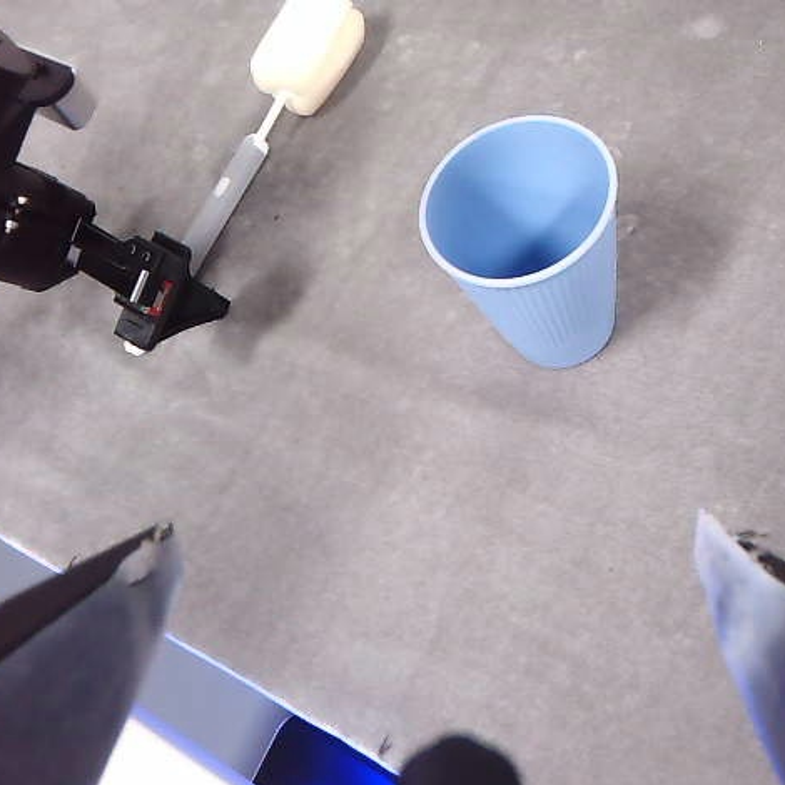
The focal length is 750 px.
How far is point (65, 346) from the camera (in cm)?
50.4
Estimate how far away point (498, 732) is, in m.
0.333
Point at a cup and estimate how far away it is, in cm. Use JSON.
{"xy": [525, 234], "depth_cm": 36.9}
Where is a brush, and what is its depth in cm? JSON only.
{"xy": [232, 176], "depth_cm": 50.3}
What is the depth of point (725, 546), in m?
0.121
